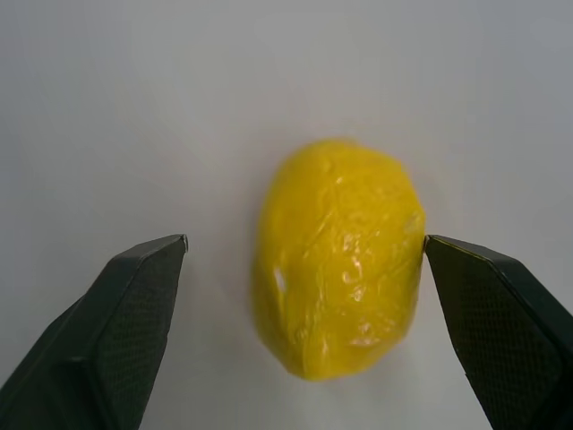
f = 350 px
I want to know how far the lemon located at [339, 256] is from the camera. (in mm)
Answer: Roughly 83 millimeters.
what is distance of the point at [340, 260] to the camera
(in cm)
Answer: That's 8.3 centimeters.
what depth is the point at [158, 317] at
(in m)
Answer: Depth: 0.079 meters.
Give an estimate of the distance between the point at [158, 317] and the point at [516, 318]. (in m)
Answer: That's roughly 0.072 meters.
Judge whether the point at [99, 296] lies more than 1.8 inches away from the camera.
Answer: yes
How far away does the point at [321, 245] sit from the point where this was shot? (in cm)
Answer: Somewhere near 8.3 centimeters.
